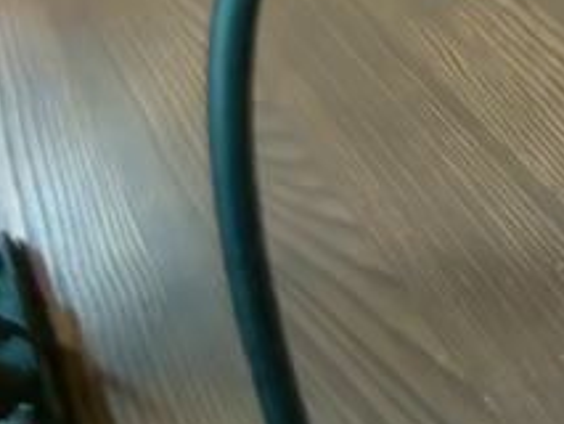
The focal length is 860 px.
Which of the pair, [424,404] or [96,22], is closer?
[424,404]

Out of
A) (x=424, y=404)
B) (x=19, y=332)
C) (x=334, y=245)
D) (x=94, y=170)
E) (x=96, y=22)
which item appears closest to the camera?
(x=424, y=404)

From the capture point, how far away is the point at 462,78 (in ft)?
1.65

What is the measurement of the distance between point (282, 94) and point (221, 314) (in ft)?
0.51

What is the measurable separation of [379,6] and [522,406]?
29.4 cm

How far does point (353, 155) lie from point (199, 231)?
0.375ft

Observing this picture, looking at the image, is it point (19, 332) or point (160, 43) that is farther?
point (160, 43)

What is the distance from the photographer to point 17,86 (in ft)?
2.56

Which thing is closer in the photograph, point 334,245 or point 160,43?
point 334,245

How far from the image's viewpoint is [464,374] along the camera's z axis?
0.41 m

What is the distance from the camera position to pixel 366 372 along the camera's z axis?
1.471ft

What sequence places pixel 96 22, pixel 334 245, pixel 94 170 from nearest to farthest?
pixel 334 245 → pixel 94 170 → pixel 96 22

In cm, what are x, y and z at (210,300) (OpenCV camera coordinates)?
(-4.0, 5.2, 53.3)

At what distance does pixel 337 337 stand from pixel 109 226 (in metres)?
0.22

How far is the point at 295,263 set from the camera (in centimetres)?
50.9

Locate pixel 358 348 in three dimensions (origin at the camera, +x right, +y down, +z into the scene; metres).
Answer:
(0.042, 0.071, 0.457)

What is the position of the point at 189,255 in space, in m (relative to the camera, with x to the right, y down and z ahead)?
(-0.056, 0.027, 0.561)

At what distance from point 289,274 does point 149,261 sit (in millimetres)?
114

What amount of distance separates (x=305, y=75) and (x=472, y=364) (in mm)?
245

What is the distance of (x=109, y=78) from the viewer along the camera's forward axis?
2.322 ft

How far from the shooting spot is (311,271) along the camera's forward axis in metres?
0.50

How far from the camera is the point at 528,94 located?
468mm

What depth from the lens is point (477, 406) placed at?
0.41 m
